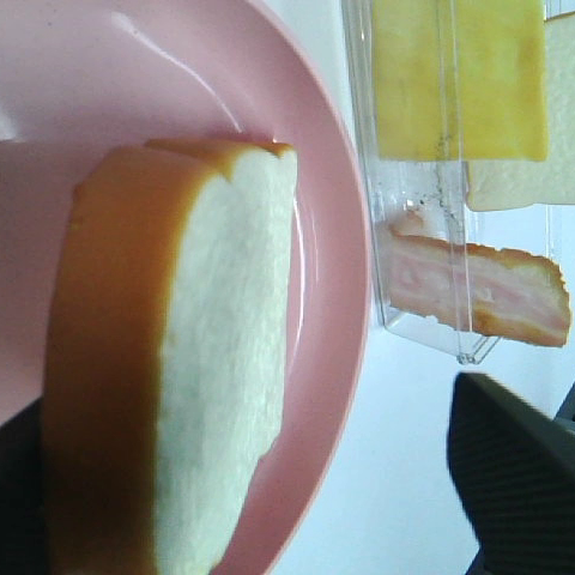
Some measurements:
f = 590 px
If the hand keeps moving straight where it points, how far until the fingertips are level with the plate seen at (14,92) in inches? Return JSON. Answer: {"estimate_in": 2.2}
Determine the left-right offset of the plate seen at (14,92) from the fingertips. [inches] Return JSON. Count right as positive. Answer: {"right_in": -2.5}
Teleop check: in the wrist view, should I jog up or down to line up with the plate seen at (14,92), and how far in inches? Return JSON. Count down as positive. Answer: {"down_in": -2.3}
